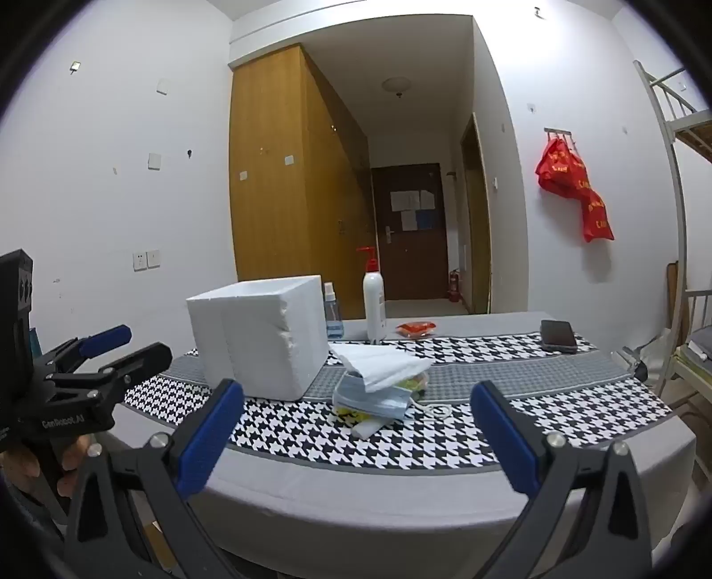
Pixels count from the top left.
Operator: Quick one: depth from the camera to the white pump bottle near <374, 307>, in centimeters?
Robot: The white pump bottle near <374, 307> sits 56.9 cm from the camera.
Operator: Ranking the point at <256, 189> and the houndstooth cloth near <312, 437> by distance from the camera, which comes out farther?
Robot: Between the point at <256, 189> and the houndstooth cloth near <312, 437>, the greater distance from the camera belongs to the point at <256, 189>.
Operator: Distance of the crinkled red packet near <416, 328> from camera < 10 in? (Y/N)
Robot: N
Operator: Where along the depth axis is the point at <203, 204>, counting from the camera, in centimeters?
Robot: The point at <203, 204> sits 143.2 cm from the camera.
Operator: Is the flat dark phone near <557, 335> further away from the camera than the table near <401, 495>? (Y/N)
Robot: Y
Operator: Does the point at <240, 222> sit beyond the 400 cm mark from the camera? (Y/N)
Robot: N
